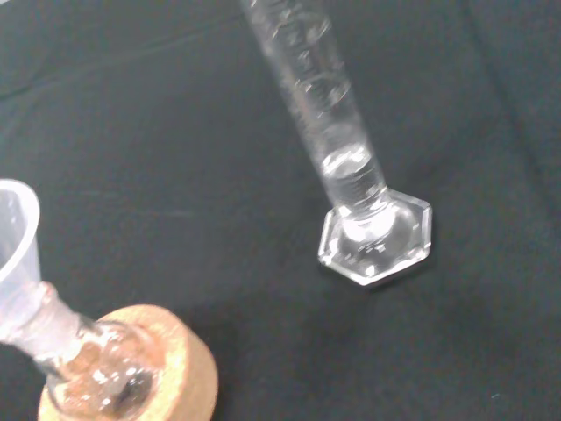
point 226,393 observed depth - 25 centimetres
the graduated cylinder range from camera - 23 centimetres
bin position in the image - bin not found
